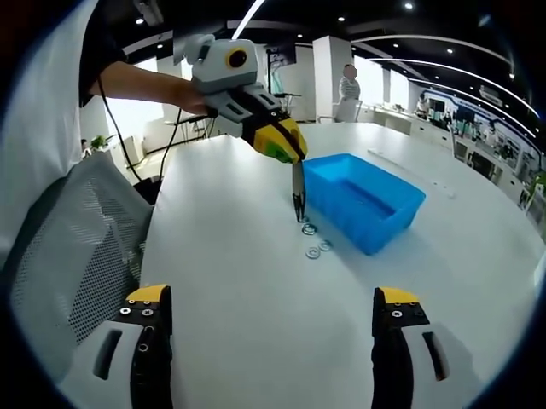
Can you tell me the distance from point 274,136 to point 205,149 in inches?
19.13

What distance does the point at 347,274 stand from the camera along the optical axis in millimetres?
163

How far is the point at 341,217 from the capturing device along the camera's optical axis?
207mm

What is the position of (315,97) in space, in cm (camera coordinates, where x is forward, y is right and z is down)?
(401.2, 108.6, -291.4)

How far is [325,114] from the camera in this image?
12.546ft

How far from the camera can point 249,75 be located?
17.5cm

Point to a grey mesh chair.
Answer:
(72, 247)

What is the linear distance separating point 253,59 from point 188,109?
4.65 inches

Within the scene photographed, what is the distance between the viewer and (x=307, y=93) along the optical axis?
391.2cm

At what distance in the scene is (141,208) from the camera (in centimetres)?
26.2

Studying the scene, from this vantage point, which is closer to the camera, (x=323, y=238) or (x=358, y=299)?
(x=358, y=299)

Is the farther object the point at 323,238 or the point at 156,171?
the point at 156,171

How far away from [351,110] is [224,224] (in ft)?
8.651

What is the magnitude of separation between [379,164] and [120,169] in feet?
12.062

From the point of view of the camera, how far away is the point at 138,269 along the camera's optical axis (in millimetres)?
192

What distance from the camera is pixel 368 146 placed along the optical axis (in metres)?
0.510

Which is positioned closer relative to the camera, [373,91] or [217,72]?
[217,72]

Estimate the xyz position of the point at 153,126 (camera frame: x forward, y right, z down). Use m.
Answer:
(3.315, -2.887, -1.974)
